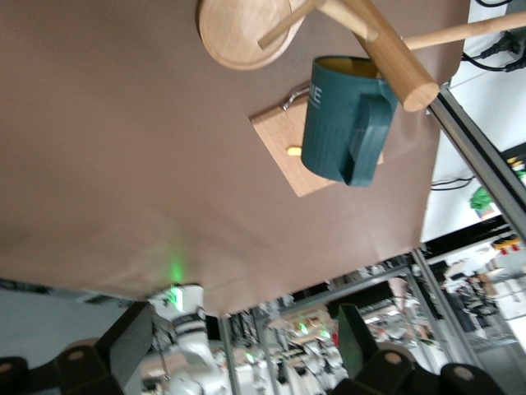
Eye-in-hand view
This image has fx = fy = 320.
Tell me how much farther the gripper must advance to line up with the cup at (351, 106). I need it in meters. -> 0.098 meters.
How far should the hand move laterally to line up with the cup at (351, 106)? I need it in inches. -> Right by 3.1 inches.
